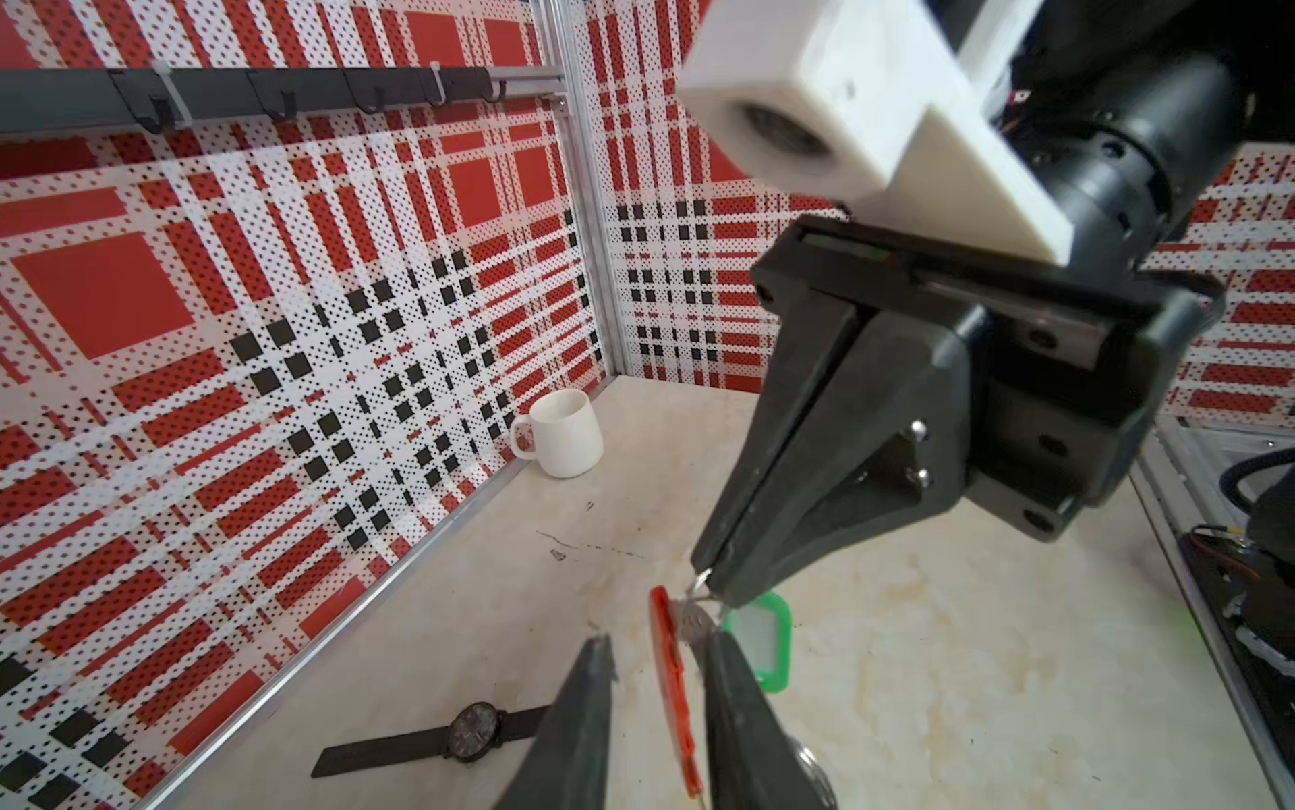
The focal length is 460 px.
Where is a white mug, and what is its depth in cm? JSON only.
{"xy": [564, 423], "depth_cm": 59.0}
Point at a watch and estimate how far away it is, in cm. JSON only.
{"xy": [483, 727], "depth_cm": 37.1}
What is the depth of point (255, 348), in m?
0.423
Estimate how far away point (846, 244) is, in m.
0.136
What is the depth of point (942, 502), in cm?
13.6
